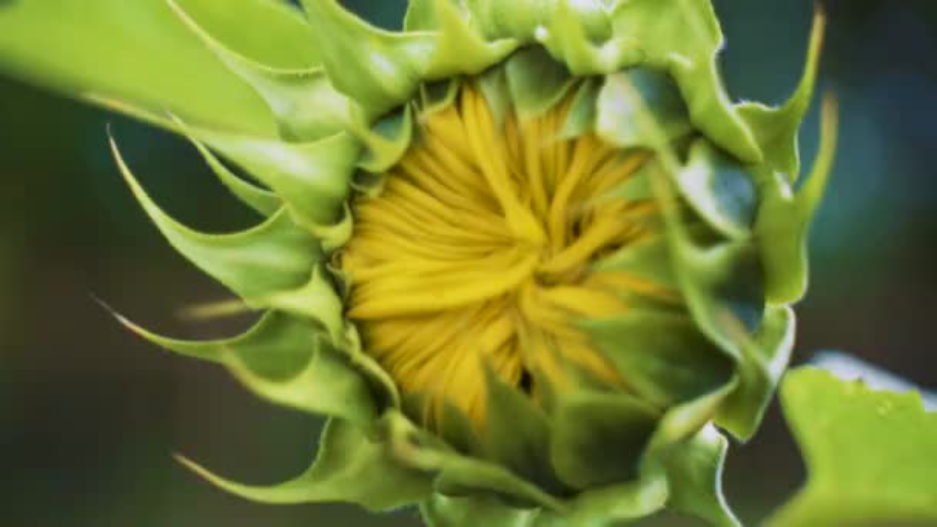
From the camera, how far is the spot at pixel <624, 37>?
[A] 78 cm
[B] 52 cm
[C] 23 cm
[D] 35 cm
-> [D]
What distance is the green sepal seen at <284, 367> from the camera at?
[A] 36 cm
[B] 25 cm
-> [A]
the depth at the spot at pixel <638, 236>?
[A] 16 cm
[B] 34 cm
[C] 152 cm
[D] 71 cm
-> [B]
